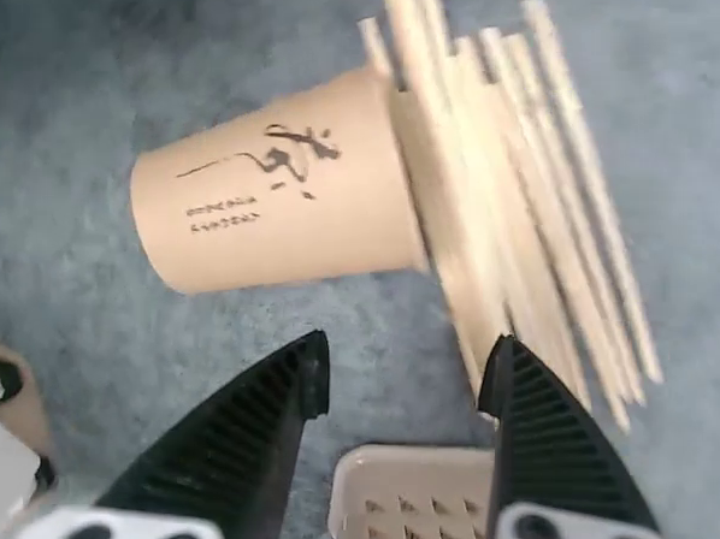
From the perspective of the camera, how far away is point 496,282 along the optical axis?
265 mm

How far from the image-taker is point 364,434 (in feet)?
0.949

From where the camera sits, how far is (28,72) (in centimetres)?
20.1

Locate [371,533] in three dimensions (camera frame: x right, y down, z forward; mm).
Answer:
(5, 111, 233)

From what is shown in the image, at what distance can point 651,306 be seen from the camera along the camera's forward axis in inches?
11.36

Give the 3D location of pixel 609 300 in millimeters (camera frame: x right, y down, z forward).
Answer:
(127, 16, 282)

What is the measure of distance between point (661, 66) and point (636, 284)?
0.345 feet

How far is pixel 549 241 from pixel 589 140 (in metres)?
0.049

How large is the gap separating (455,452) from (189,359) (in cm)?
14.8

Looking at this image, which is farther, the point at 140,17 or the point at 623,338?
the point at 623,338

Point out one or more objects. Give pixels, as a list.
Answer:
- paper cup (276,197)

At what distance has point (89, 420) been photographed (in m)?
0.261

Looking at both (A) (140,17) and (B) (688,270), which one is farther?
(B) (688,270)

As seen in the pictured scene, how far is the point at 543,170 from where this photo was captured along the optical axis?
24.8cm

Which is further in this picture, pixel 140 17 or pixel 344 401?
pixel 344 401

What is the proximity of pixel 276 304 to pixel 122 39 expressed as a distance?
4.89 inches

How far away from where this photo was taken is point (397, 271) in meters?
0.256

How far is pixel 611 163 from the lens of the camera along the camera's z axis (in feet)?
0.832
